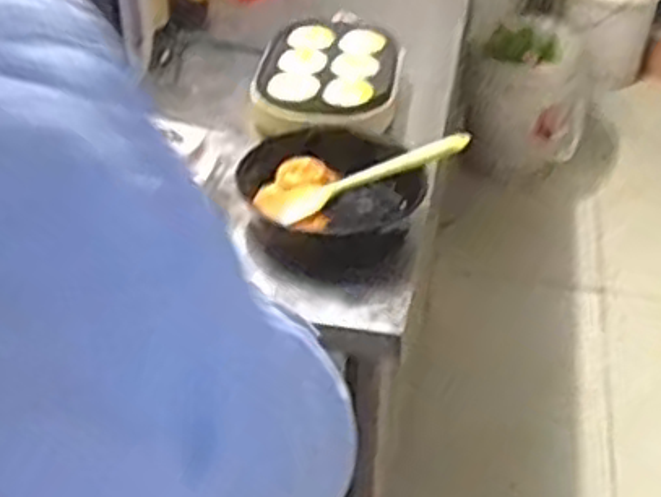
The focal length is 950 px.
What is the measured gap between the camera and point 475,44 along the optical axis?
8.243ft

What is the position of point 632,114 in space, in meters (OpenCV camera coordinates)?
(0.856, -0.379, 2.681)

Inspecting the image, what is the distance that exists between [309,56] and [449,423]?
865 millimetres

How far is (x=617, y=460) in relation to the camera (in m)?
1.872

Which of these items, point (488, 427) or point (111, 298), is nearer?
point (111, 298)

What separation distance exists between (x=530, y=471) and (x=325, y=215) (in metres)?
0.944

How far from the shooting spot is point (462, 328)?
6.707 ft

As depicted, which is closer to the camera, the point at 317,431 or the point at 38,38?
the point at 38,38

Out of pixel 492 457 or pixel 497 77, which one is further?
pixel 497 77

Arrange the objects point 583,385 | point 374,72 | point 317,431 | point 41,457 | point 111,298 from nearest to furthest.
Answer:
point 41,457
point 111,298
point 317,431
point 374,72
point 583,385

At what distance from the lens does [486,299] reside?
2073mm

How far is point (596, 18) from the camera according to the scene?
8.906 feet

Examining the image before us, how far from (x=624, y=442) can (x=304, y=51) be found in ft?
3.523

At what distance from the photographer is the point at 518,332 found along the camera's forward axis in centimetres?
205.9

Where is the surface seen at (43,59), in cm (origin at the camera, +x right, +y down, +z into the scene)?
(-6.5, -4.3, 21.7)

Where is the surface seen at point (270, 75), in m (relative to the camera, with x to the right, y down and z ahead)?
(-0.082, -0.237, 1.310)

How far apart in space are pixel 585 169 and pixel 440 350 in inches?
33.78

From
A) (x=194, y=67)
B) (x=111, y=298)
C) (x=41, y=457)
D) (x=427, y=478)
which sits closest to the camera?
(x=41, y=457)

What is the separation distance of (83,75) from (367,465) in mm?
998

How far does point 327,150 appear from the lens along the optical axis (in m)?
1.215

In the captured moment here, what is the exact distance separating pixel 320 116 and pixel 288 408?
3.102ft

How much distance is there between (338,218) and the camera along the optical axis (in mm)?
1120

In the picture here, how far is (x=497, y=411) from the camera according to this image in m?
1.925
